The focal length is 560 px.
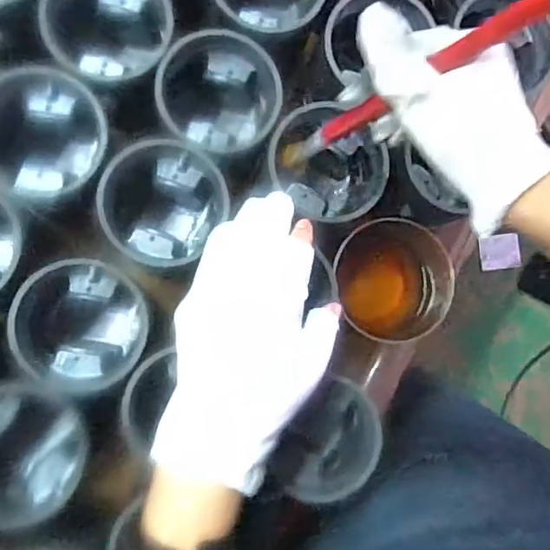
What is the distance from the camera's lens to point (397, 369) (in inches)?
20.75

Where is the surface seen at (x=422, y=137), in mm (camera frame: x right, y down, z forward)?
(82, -77, 311)

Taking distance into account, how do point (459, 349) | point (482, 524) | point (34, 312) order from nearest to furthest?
1. point (482, 524)
2. point (34, 312)
3. point (459, 349)

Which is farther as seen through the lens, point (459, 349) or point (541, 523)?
point (459, 349)

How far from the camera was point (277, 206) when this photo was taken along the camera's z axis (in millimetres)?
400

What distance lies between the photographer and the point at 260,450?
12.31 inches

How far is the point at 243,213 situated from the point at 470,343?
1.13 metres

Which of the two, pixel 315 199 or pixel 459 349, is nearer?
pixel 315 199

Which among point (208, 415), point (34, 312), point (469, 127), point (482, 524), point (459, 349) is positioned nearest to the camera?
point (469, 127)

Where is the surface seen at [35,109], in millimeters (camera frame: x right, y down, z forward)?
(-173, -119, 404)

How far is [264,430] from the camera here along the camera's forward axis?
1.047ft

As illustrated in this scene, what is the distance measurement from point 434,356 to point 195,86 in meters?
1.06

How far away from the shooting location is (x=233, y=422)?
1.063 ft

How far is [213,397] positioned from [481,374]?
3.990ft

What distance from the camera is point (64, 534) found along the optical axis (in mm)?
447

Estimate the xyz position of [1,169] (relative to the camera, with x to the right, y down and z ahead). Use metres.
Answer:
(-0.197, -0.076, 0.402)

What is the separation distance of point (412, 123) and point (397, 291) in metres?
0.23

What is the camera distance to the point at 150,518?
30.7 cm

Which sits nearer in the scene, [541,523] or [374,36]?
[374,36]

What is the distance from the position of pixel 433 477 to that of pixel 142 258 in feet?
0.96

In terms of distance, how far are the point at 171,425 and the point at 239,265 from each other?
0.11 m

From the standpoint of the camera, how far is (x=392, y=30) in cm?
31.0

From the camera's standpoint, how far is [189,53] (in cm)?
43.1
